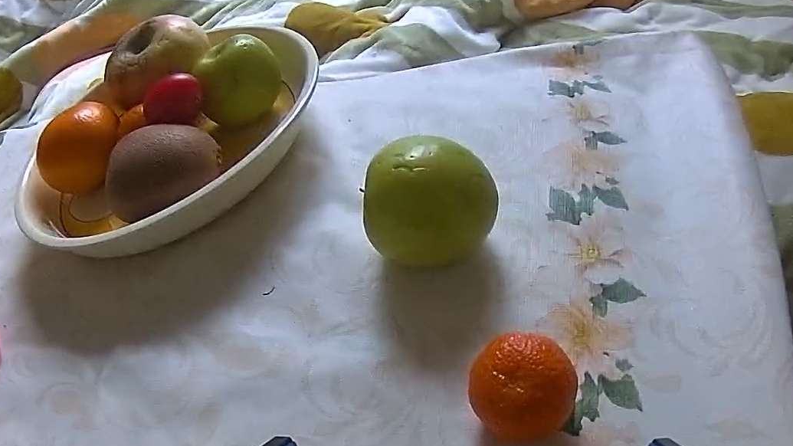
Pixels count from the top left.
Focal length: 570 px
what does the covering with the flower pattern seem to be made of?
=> it looks like it's made of fabric.
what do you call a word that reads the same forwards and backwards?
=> it's called a palindrome.
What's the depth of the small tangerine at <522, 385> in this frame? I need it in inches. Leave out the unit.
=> 7.0
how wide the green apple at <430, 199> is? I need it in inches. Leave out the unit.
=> 2.1
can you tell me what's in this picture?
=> a bowl of mixed fruit sits on a pale floral cloth, with a green apple and a small orange citrus fruit lying beside it.
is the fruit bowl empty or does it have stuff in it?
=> it has several pieces of fruit in it.
